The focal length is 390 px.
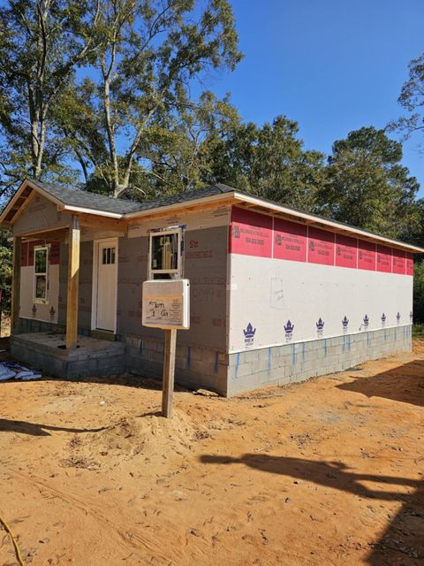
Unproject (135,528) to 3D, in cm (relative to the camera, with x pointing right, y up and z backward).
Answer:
(-59, -190, -300)

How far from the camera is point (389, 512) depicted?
3314mm

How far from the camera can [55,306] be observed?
467 inches

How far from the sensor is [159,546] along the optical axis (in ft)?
9.21

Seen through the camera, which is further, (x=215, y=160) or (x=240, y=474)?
(x=215, y=160)

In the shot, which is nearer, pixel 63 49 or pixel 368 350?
pixel 368 350

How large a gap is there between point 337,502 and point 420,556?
79cm

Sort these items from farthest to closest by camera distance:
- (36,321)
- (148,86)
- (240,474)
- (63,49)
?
(148,86) → (63,49) → (36,321) → (240,474)

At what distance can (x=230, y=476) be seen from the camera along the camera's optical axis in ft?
13.0

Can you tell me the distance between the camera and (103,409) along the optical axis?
602 cm

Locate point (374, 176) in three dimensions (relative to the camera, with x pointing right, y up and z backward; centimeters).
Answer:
(968, 632, -2305)

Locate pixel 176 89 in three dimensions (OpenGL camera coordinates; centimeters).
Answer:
(-240, 1297, -2606)

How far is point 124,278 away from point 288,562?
24.1 feet

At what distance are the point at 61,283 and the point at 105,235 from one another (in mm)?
2802

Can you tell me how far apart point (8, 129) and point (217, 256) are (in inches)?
751

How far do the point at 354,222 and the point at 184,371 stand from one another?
1905 centimetres

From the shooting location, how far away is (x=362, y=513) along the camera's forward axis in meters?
3.28

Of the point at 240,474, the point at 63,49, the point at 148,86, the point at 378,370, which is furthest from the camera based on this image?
the point at 148,86

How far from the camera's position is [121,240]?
941cm

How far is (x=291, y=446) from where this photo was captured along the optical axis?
480 centimetres

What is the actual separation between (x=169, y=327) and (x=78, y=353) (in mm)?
4216

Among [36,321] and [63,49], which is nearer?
[36,321]

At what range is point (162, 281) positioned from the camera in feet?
15.9
